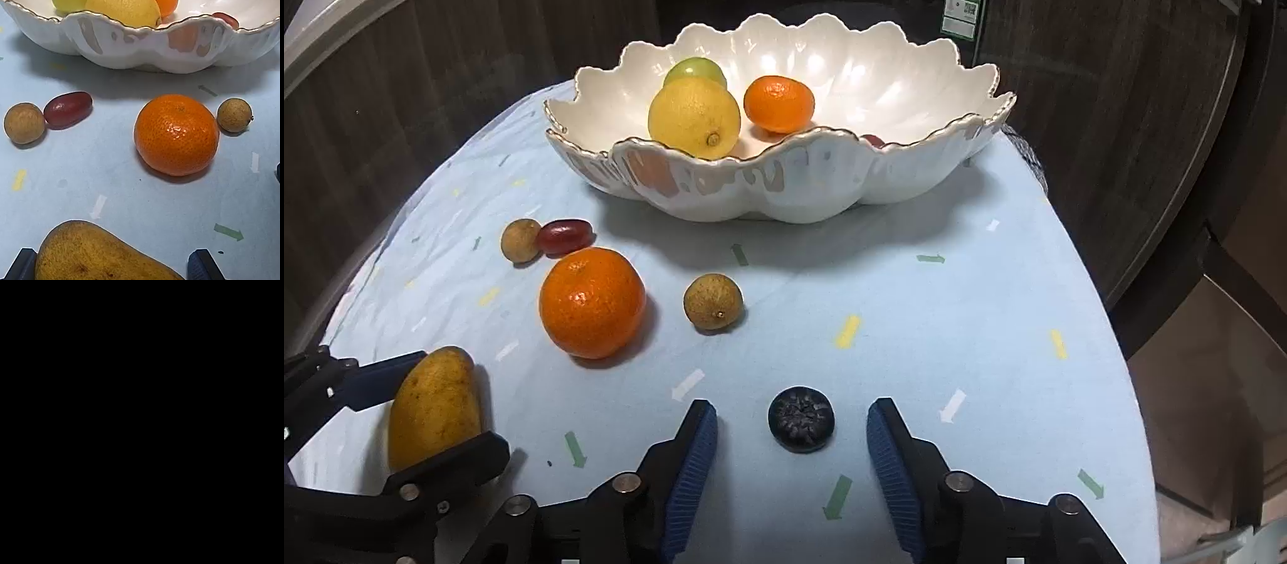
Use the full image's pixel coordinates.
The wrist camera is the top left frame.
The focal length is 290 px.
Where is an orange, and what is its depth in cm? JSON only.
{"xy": [176, 135], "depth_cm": 13.5}
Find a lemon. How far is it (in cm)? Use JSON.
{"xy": [122, 4], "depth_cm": 18.7}
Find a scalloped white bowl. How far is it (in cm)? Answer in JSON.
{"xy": [258, 44], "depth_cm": 15.7}
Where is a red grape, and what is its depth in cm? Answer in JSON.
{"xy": [68, 109], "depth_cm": 17.4}
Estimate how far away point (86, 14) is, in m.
0.134
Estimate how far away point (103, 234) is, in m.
0.114
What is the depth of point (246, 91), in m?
0.199
